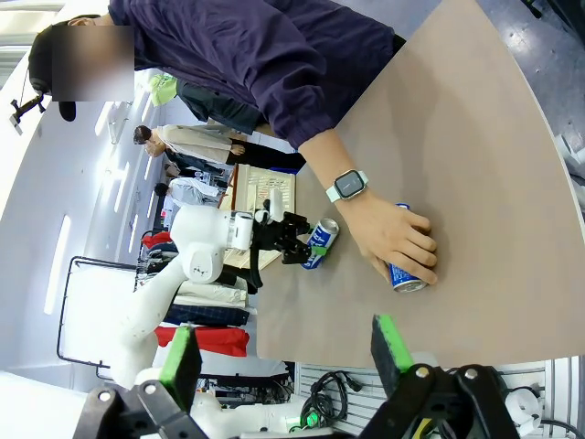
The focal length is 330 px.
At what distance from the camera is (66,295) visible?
8.005 ft

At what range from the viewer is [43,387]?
1558 mm

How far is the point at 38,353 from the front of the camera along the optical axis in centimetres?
242.2

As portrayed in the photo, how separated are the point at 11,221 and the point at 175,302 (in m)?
1.699

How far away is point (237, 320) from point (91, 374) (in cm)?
317.0

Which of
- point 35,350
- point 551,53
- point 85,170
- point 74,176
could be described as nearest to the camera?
point 551,53

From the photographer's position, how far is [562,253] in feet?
0.863

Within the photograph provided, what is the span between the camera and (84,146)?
138.96 inches

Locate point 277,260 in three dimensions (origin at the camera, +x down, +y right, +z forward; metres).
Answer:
(0.115, -0.050, 1.166)

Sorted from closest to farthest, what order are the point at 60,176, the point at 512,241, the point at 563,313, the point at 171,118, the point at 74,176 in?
the point at 563,313 → the point at 512,241 → the point at 60,176 → the point at 74,176 → the point at 171,118

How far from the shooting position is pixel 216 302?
216.2 centimetres

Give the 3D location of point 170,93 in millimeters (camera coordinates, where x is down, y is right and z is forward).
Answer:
(-1085, -980, 2397)

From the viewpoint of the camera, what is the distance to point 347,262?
703 millimetres

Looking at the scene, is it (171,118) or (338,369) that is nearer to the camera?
(338,369)

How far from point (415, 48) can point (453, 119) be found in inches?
8.06

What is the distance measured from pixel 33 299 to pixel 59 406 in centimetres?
145.5

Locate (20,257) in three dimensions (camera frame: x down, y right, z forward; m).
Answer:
(0.265, -2.429, 2.229)

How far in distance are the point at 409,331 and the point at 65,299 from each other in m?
2.983

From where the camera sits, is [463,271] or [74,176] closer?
[463,271]

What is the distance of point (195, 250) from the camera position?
0.715 metres

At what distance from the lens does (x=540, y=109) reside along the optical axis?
30.0cm

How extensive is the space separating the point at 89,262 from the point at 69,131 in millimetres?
1609

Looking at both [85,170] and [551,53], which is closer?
[551,53]
